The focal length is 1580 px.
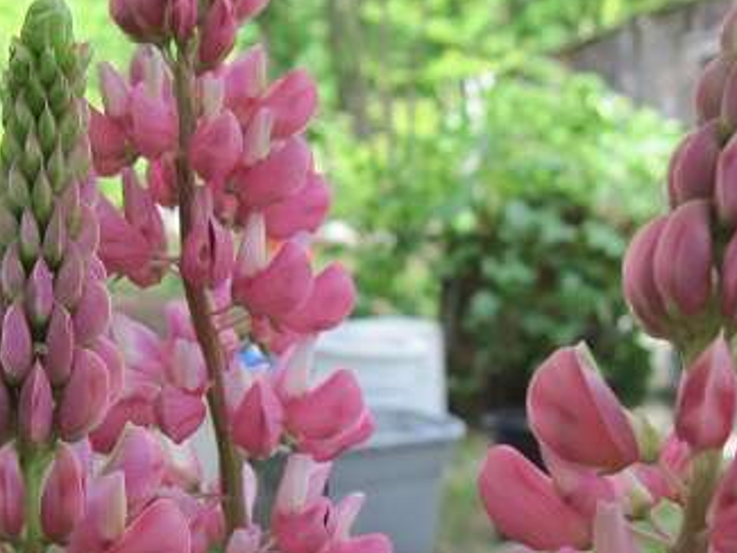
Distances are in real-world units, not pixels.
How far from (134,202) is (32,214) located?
21 cm

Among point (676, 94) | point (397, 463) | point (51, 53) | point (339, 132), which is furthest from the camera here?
point (676, 94)

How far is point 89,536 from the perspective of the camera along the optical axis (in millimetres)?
641

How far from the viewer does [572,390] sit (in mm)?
535

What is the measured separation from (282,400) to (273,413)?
3cm

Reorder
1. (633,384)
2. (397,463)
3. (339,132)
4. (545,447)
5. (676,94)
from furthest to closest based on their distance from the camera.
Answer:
1. (676,94)
2. (339,132)
3. (633,384)
4. (397,463)
5. (545,447)

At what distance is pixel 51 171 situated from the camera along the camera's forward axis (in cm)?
62

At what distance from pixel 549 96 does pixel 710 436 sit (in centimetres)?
723

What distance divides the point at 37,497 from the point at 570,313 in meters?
5.25

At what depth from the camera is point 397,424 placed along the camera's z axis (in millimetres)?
4137

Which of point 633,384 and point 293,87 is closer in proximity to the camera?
point 293,87

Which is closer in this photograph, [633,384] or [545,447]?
[545,447]

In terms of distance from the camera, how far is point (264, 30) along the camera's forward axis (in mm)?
9273

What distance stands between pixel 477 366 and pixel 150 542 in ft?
17.5

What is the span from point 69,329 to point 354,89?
852 cm

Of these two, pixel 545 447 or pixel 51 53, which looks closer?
pixel 545 447

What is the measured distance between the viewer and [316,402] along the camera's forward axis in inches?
32.8

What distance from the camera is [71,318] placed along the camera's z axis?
629mm

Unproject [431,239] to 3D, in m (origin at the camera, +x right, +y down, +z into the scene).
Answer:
(0.25, -0.14, 6.12)

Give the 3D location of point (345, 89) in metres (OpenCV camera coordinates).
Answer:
(-0.13, -1.06, 9.10)

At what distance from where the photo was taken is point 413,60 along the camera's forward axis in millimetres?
12856

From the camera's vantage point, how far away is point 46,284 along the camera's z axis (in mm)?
623

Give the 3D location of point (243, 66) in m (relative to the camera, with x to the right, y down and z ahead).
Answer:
(-0.07, -0.11, 0.86)
